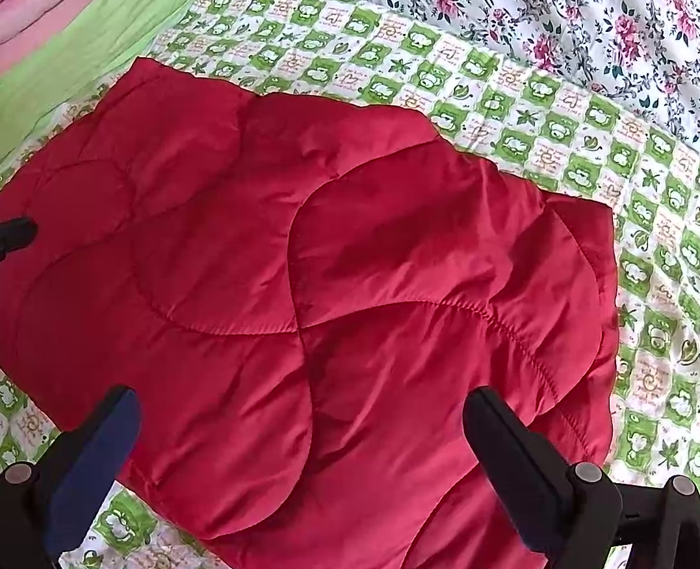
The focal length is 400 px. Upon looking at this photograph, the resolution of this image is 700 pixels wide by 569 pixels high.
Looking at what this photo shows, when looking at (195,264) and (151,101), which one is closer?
(195,264)

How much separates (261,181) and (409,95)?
26.8 cm

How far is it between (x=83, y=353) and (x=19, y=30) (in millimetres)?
767

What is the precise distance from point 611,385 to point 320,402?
0.170m

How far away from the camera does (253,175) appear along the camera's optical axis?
234mm

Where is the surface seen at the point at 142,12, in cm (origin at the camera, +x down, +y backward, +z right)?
(-47.9, -50.7, -34.6)

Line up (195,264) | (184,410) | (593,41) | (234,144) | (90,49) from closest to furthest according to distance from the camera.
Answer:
(184,410)
(195,264)
(234,144)
(593,41)
(90,49)

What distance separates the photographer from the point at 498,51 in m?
0.421

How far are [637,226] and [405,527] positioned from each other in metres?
0.357

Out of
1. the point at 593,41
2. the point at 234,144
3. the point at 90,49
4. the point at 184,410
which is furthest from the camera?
the point at 90,49

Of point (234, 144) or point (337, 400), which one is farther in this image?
point (234, 144)

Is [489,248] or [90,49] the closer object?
[489,248]

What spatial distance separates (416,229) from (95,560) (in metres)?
0.314

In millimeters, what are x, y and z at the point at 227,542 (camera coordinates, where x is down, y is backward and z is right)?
(122, -153, -53)

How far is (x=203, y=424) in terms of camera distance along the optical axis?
0.538ft

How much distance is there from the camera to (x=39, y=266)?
20.7cm

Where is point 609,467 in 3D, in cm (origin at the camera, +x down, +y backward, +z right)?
(13.0, -22.0, 19.1)

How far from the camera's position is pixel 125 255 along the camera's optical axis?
0.208 metres

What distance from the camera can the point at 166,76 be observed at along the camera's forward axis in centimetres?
31.1

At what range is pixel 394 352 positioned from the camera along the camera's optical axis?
0.600ft

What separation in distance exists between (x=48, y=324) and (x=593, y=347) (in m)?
0.321

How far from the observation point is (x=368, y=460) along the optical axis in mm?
161

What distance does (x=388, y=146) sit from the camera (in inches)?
9.93
